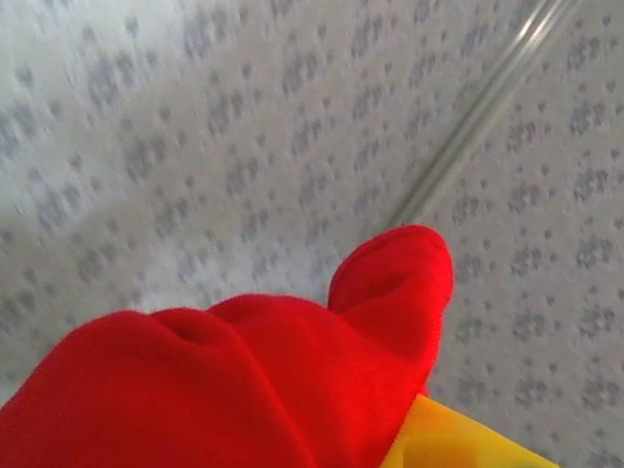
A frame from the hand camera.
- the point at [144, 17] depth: 0.405 m
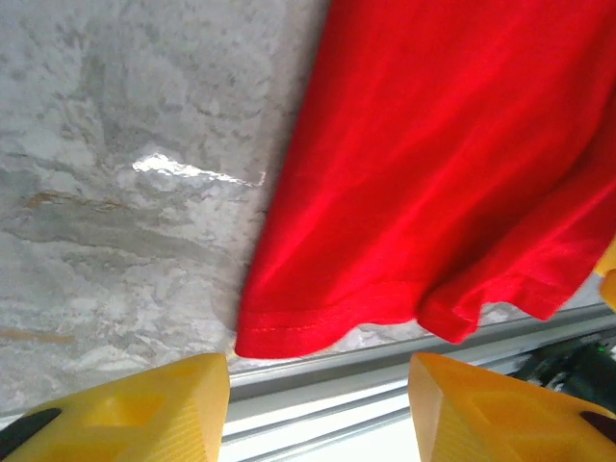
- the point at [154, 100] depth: 0.081 m
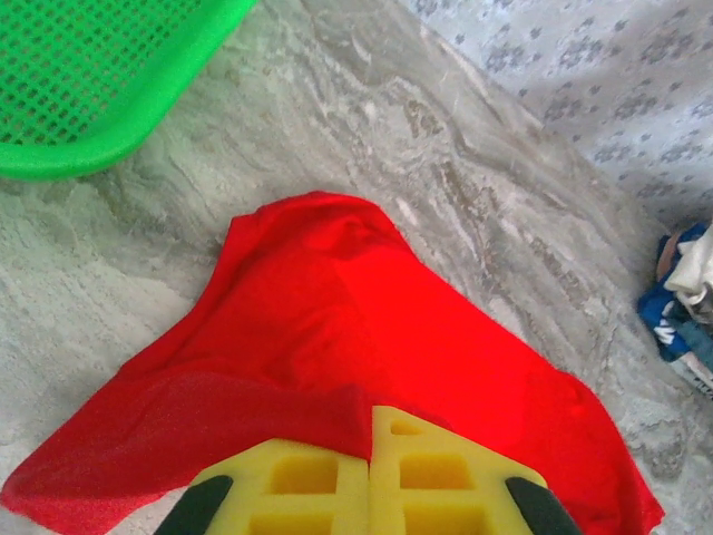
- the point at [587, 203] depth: 0.627 m
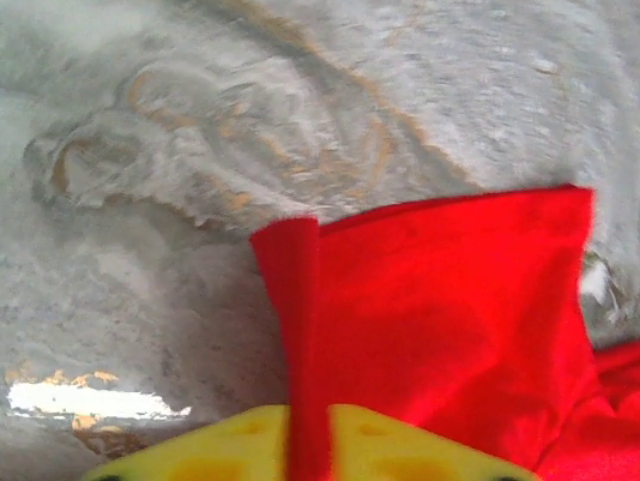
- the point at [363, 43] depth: 0.139 m
